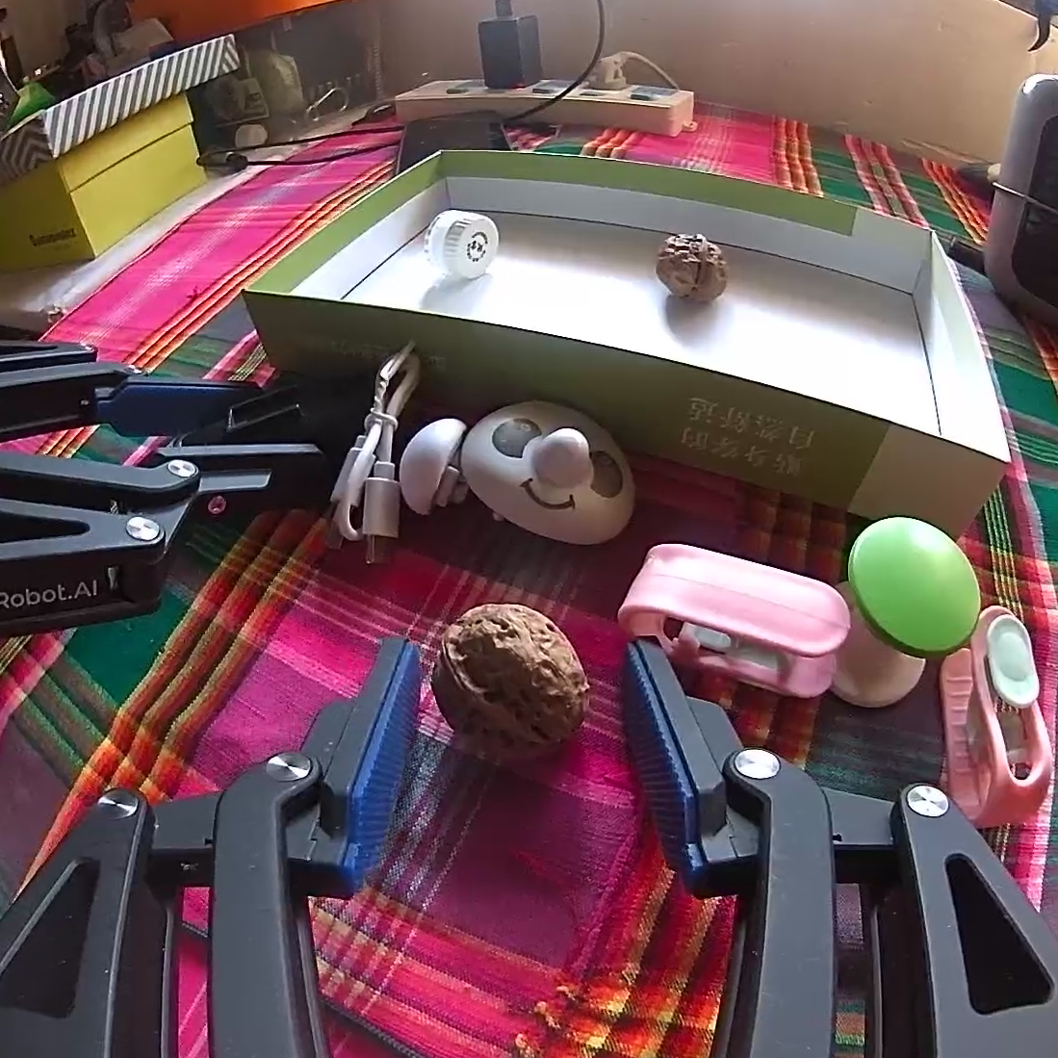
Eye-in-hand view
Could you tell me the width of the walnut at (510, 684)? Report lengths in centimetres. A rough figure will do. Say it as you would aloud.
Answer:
three centimetres
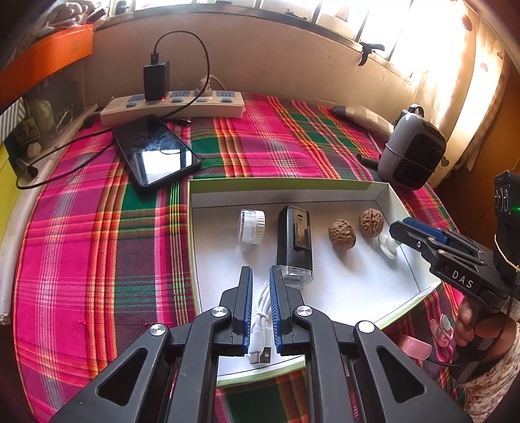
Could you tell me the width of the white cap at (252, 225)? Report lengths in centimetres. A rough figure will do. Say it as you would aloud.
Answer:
two centimetres
